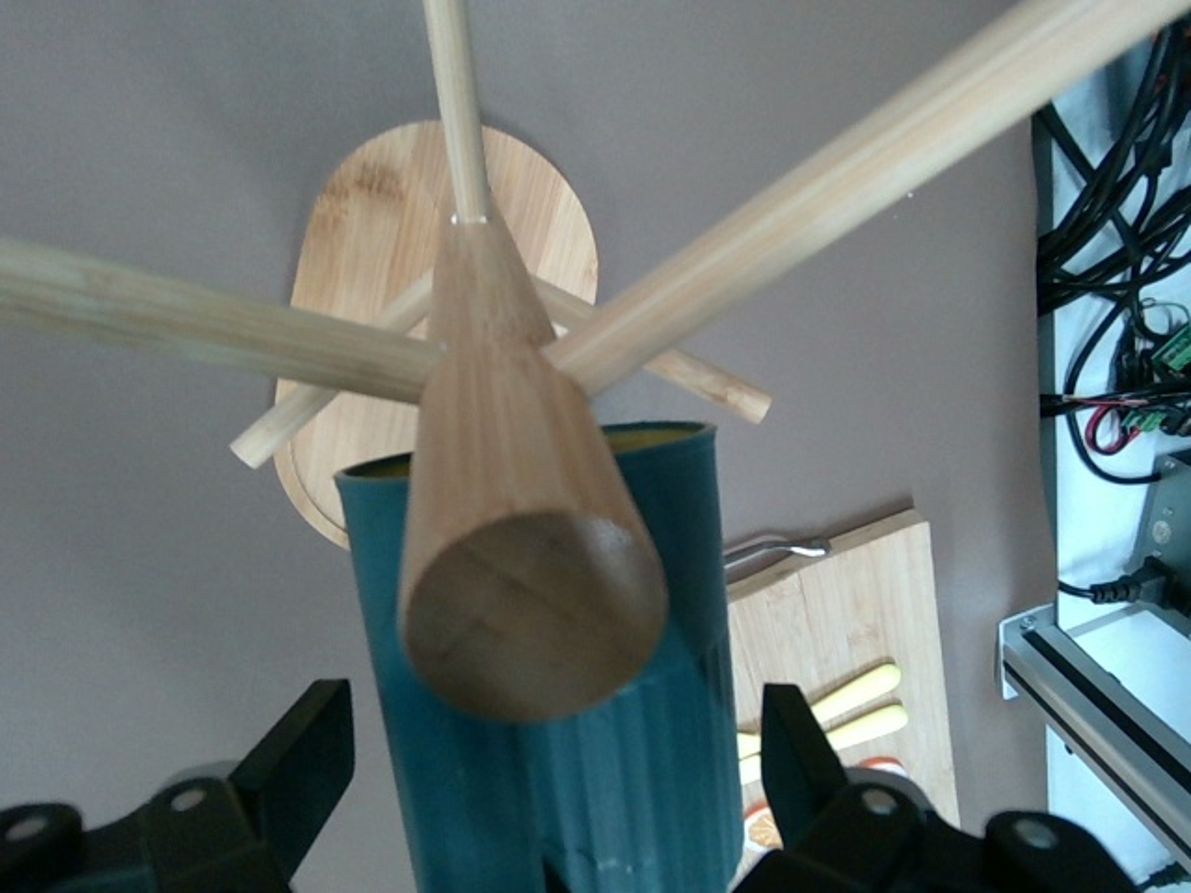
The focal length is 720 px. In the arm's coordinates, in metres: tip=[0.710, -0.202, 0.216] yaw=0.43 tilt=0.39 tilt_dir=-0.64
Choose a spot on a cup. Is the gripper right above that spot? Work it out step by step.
Cup: pixel (691, 614)
Spot straight below the gripper: (492, 401)
Offset right in the picture ≈ 0.017 m
Offset up in the picture ≈ 0.058 m (measured parallel to the ground, though from here the point appears below the landing spot)
Picture right, in the arm's axes = (cos(yaw), sin(yaw)) = (cos(0.43), sin(0.43)) = (0.909, 0.417)
Picture up, in the arm's axes = (-sin(yaw), cos(yaw)) = (-0.417, 0.909)
Move = offset right × picture right + offset up × picture up = 0.017 × (0.909, 0.417) + 0.058 × (-0.417, 0.909) = (-0.009, 0.060) m
New position = tip + move = (0.710, -0.202) + (-0.009, 0.060) = (0.701, -0.142) m
Length of the move = √((-0.009)² + 0.060²) = 0.061 m
Lined up (within 0.02 m)? 0.061 ≥ 0.02, so no
